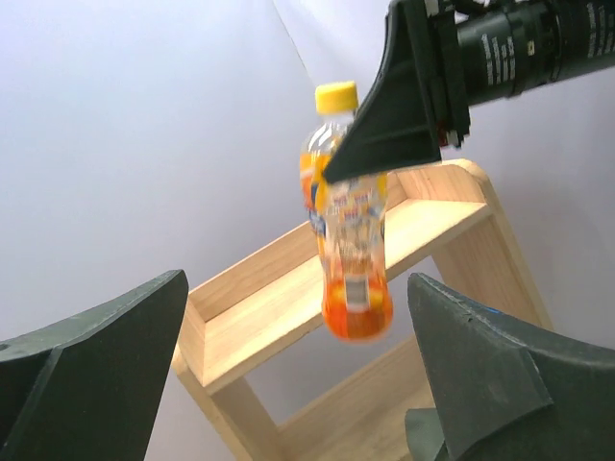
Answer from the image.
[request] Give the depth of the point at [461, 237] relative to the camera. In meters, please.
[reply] It's about 0.519 m away.
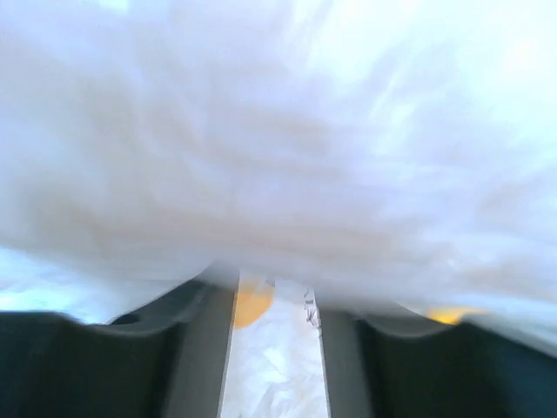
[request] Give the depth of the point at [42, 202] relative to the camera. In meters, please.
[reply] It's about 0.162 m away.
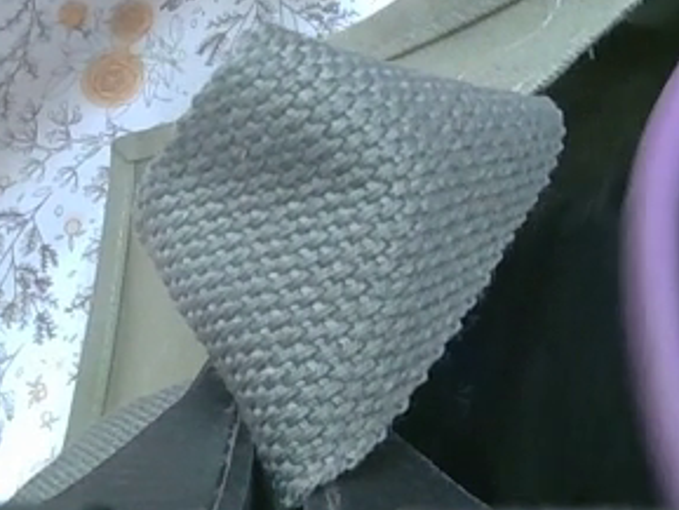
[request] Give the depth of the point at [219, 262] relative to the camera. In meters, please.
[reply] It's about 0.097 m away.
